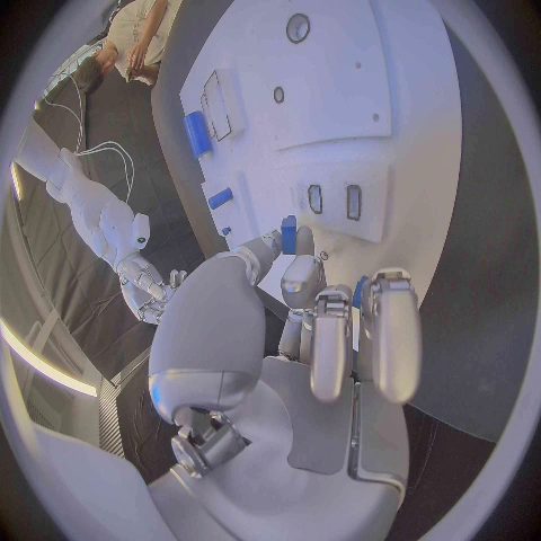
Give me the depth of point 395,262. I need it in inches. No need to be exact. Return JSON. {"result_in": 4}
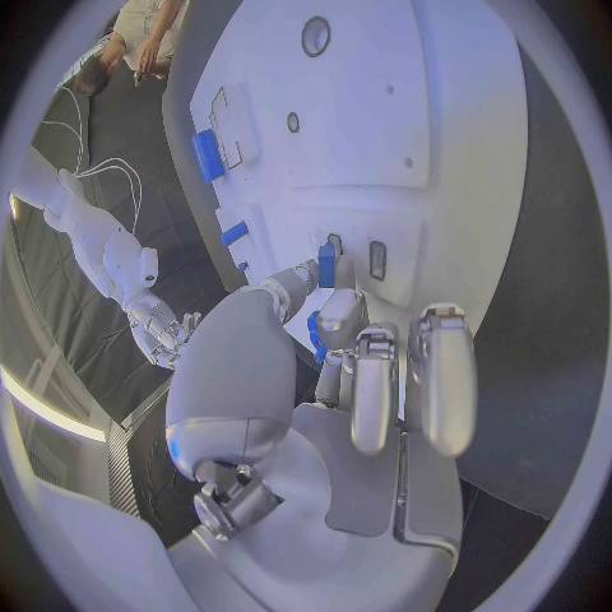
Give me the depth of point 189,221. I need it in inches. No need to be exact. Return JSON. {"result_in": 35}
